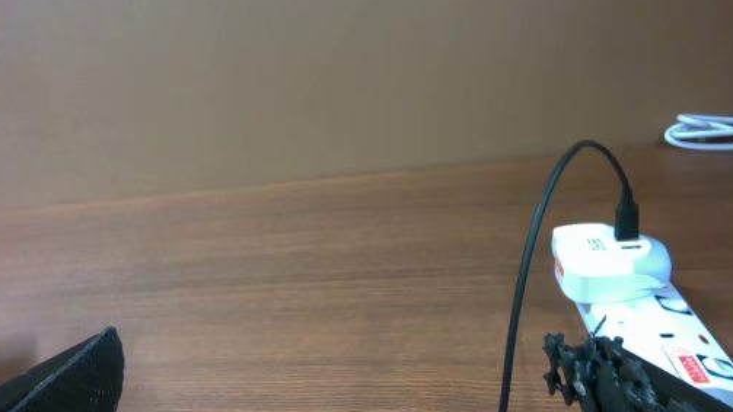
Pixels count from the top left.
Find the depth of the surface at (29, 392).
6.8 centimeters
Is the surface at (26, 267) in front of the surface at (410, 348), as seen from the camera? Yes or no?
no
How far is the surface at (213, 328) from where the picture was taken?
39.9 centimeters
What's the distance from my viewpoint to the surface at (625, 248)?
32.9 centimeters
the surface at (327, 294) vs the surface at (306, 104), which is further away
the surface at (306, 104)
